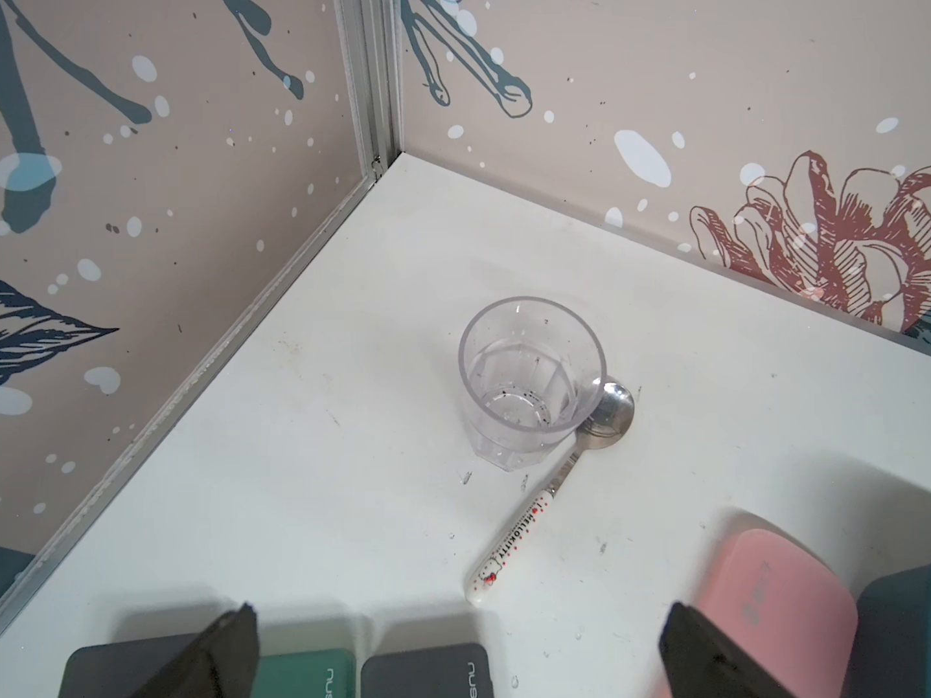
The smooth pink pencil case at [773, 597] stays where it is. Does the metal spoon at [608, 422] need to be moved left or right to reach it?
A) left
B) right
B) right
Relative to the metal spoon at [608, 422], is the smooth pink pencil case at [773, 597] up or down in the image?
A) up
B) down
B) down
